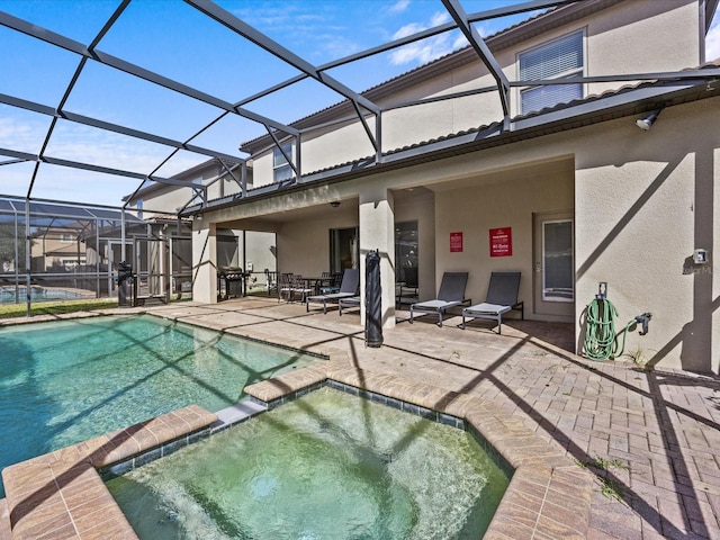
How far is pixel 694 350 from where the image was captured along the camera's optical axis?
4328 millimetres

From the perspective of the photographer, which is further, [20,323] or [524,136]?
[20,323]

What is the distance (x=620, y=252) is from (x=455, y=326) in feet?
11.1

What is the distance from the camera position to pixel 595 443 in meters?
2.74

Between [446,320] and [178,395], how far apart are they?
584cm

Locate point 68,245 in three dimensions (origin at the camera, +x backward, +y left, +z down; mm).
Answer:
(-12430, 10488, -869)

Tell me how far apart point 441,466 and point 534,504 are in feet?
2.74

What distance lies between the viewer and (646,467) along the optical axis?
95.1 inches

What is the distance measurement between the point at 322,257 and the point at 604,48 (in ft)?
32.7

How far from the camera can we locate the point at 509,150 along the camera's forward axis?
5559 mm

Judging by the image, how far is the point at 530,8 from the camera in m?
3.58

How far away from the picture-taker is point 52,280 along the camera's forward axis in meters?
11.6

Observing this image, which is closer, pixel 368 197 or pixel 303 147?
pixel 368 197

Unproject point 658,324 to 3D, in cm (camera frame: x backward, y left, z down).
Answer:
(-454, -392, 72)

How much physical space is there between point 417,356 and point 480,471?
2.59 meters

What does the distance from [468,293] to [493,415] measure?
573 cm

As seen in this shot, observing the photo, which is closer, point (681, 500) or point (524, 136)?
point (681, 500)

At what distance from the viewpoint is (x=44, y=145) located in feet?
25.0

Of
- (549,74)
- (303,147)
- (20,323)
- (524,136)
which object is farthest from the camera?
(303,147)

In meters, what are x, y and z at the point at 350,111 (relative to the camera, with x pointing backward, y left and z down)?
(-10.75, 0.30, -4.91)

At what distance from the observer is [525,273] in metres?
7.89

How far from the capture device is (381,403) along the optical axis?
3.89m

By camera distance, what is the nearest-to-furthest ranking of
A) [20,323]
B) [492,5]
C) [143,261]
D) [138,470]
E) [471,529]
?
[471,529] < [138,470] < [492,5] < [20,323] < [143,261]
